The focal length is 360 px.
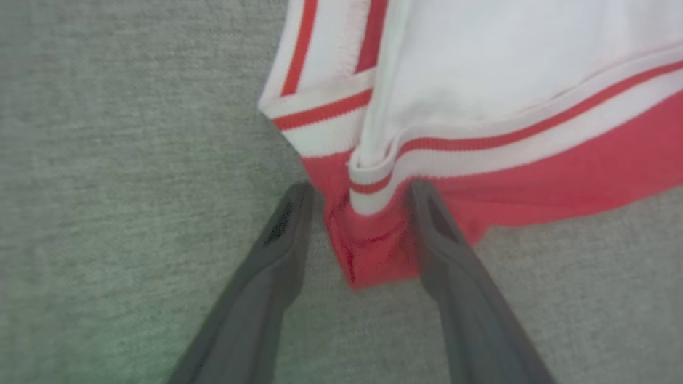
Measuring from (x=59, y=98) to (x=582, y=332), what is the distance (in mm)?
154

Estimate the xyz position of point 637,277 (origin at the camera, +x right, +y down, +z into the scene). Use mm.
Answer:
(91, 27, 101)

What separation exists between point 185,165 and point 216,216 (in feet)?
0.05

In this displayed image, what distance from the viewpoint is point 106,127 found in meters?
0.09

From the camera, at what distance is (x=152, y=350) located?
0.09 metres

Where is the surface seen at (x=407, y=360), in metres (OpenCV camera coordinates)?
(0.018, 0.045, 0.097)

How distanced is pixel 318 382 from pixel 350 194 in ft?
0.16

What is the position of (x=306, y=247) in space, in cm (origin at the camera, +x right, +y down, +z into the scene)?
(-0.8, 1.3, 8.8)

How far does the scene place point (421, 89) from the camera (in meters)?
0.09

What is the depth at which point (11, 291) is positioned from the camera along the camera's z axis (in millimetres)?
89

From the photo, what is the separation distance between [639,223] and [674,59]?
0.180 ft

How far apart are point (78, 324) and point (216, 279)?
0.03m

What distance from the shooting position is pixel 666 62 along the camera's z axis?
0.322 ft

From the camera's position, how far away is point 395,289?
0.10m

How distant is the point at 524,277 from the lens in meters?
0.10

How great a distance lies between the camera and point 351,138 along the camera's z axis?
0.305 ft

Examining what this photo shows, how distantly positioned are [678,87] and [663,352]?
86 mm

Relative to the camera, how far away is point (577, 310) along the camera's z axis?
100 millimetres
